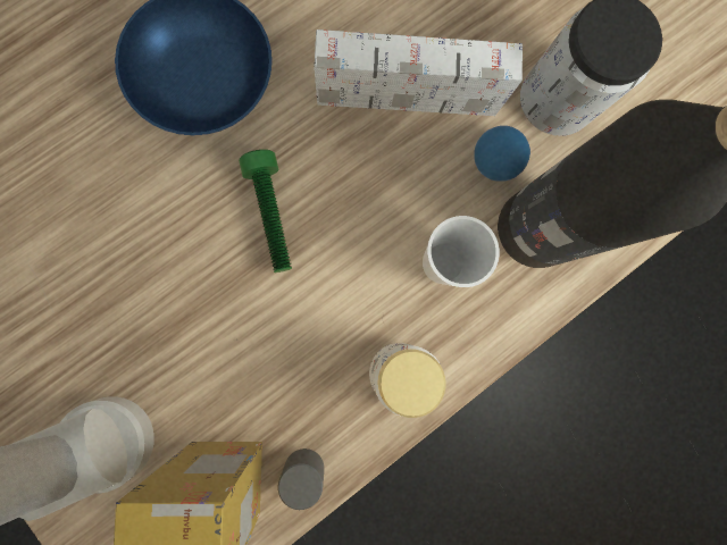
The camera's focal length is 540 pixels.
- Estimate the distance that separates the box at 415,73 and the bowl at 193,64.
[A] 9.7 inches [B] 19.5 inches [C] 4.8 inches [D] 39.3 inches
- [A] 9.7 inches
- Tell me the distance from the viewpoint to the bowl at 193,64.
[A] 22.7 inches [B] 62.5 inches [C] 37.6 inches [D] 13.6 inches
- [A] 22.7 inches
- Out of the spot at 316,321 and the jar at 407,379, which one is the farther away?
[A] the jar at 407,379 [B] the spot at 316,321
- [B] the spot at 316,321
- Can you tell how far the box at 415,73 is from the camera?
[A] 19.7 inches [B] 10.1 inches
- [A] 19.7 inches
- What's the range from the camera to the cylinder at 301,479?
[A] 39.9 inches [B] 9.1 inches [C] 19.0 inches
- [C] 19.0 inches
